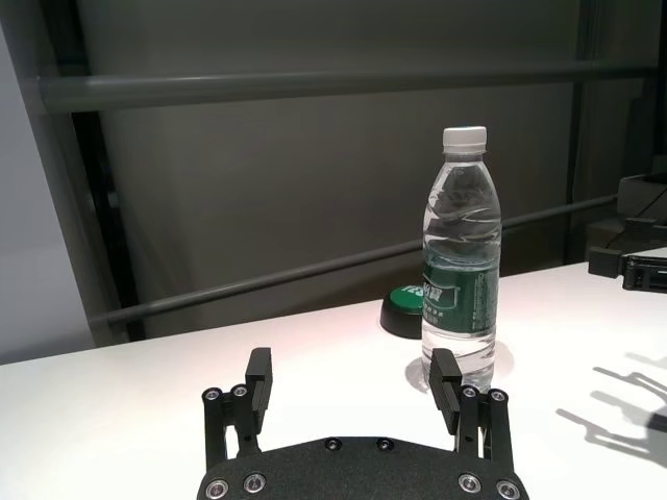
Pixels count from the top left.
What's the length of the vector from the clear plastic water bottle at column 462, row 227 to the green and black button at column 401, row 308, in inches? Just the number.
6.8
